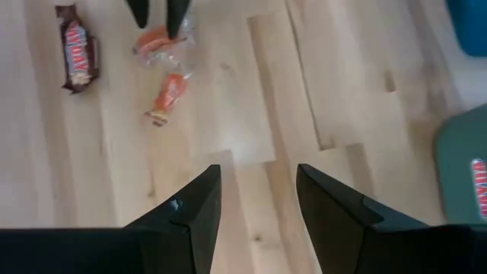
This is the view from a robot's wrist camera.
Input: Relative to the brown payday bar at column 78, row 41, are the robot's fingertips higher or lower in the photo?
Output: Lower
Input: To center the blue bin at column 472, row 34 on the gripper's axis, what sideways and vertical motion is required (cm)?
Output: Right by 20.0 centimeters and up by 6.3 centimeters
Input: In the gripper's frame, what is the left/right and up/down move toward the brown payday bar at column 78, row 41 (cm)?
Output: Left by 18.1 centimeters and up by 5.7 centimeters
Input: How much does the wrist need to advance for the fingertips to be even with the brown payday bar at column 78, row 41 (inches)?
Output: Approximately 7.0 inches
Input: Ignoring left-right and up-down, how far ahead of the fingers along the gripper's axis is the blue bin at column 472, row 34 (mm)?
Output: Approximately 149 millimeters
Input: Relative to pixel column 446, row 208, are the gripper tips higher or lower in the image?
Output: Higher
